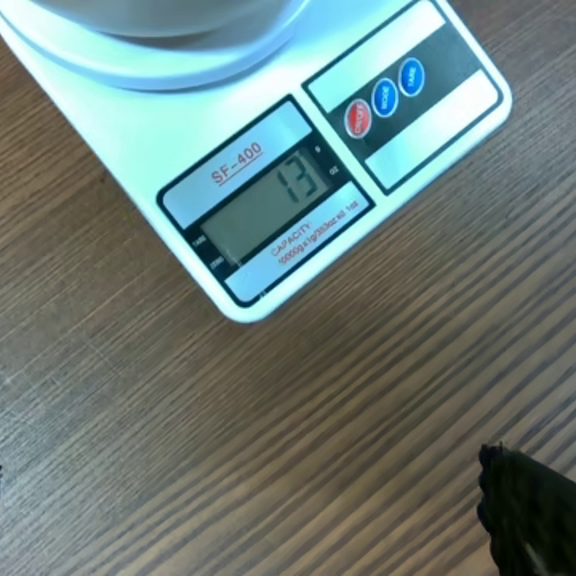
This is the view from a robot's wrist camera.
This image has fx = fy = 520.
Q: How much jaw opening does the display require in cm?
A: 2.1 cm
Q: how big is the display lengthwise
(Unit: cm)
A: 5.0 cm
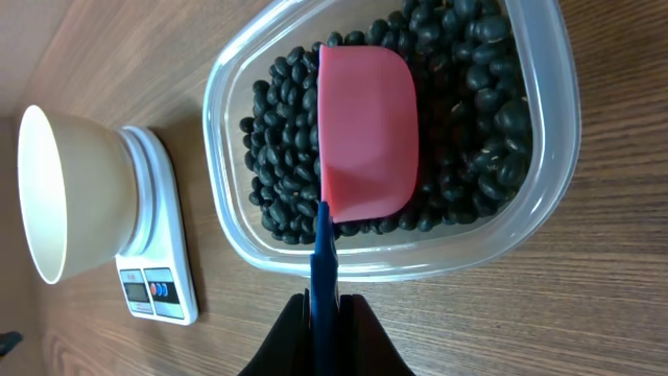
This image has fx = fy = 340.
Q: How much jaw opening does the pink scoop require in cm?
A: 3.6 cm
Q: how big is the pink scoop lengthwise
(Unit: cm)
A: 6.5 cm
